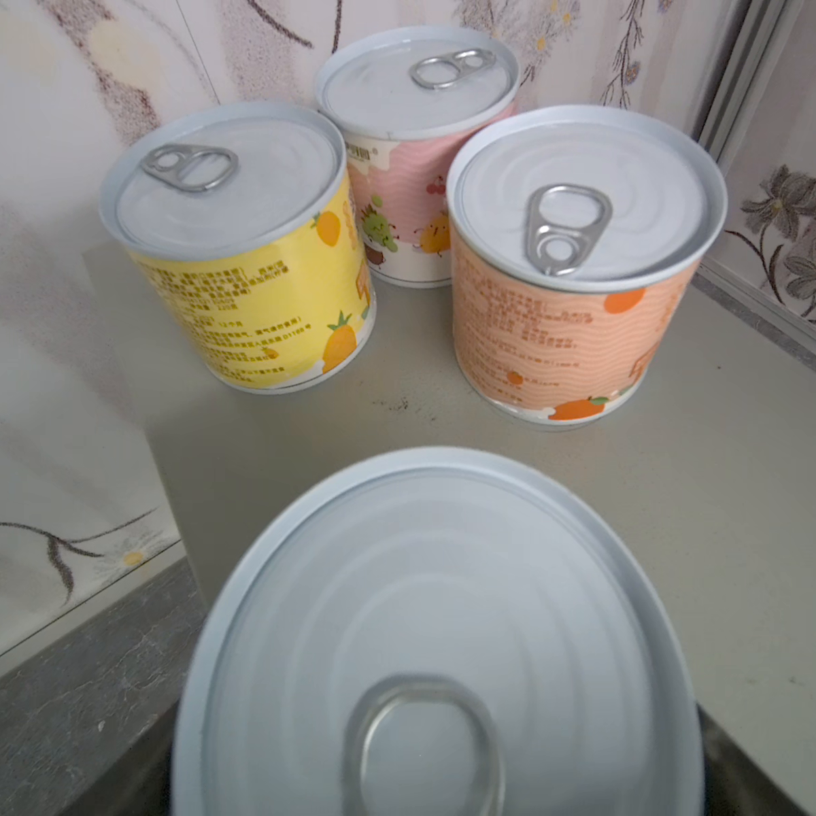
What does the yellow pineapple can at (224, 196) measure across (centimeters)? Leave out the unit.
6.4

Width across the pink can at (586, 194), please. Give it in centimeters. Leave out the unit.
6.9

